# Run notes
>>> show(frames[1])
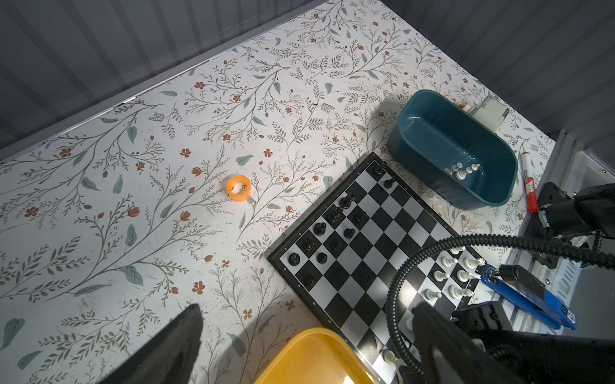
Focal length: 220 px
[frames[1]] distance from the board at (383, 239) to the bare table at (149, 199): 39 cm
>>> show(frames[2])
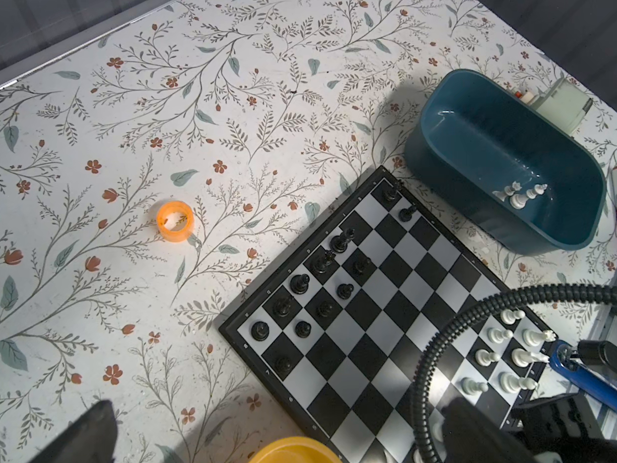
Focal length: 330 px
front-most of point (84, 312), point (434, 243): point (84, 312)
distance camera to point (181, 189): 38 cm
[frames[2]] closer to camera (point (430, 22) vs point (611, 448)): point (611, 448)
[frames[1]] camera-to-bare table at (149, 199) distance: 34 cm
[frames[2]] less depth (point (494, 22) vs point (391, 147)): point (391, 147)
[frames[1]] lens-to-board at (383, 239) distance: 37 cm
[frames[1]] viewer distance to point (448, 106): 46 cm
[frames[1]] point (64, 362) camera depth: 26 cm
